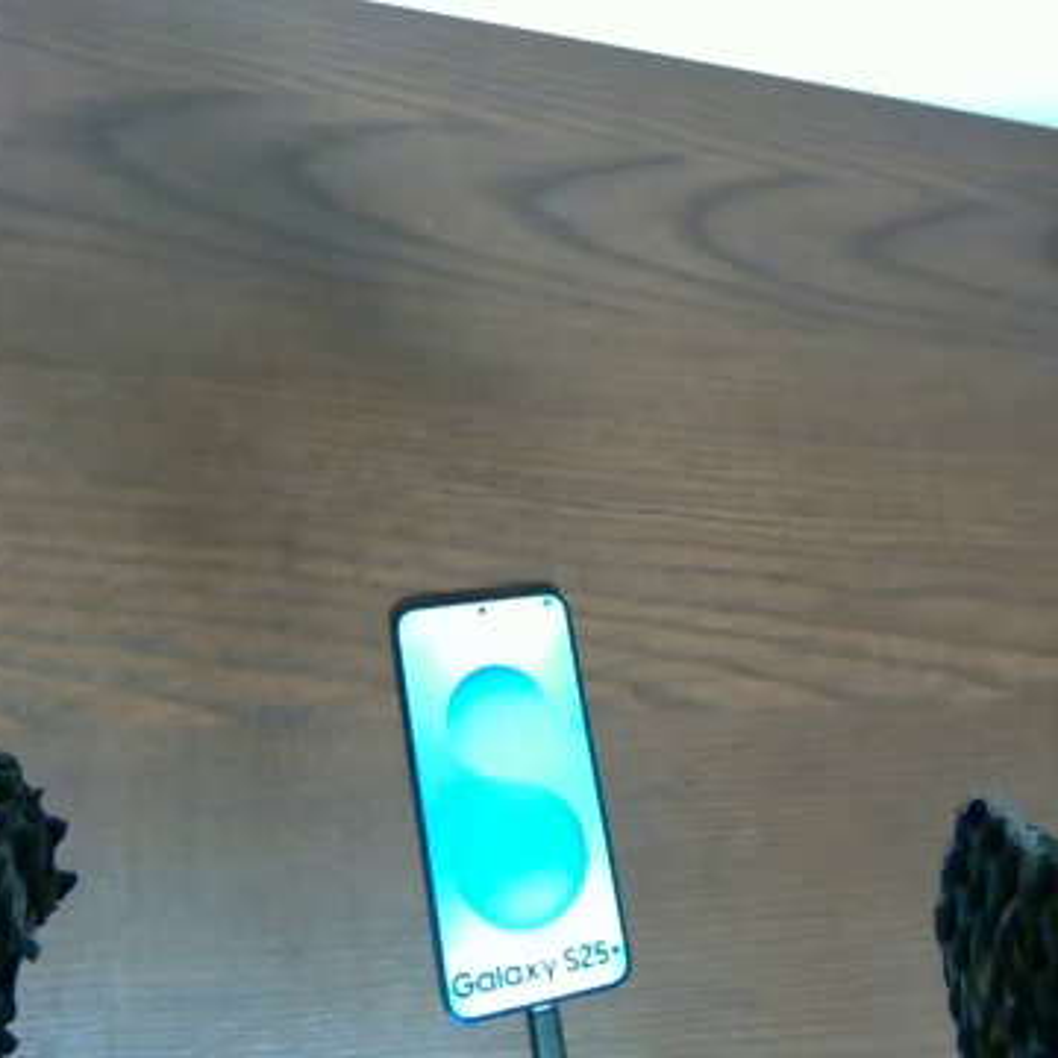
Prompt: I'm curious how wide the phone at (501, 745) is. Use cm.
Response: About 7.3 centimeters, judging by the image.

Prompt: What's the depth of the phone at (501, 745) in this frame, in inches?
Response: 15.0 inches.

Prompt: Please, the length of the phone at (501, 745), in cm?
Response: Approximately 15.9 centimeters.

